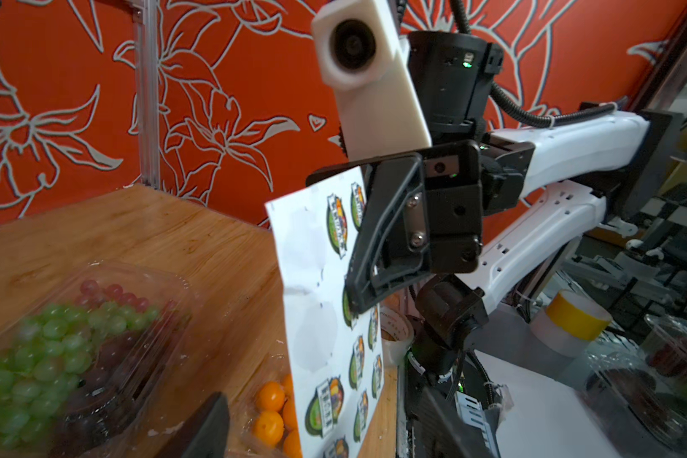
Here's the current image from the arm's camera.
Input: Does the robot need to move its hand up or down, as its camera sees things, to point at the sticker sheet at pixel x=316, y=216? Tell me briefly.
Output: Up from the camera's view.
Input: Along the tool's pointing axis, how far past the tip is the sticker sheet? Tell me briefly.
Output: Around 1.1 inches to go.
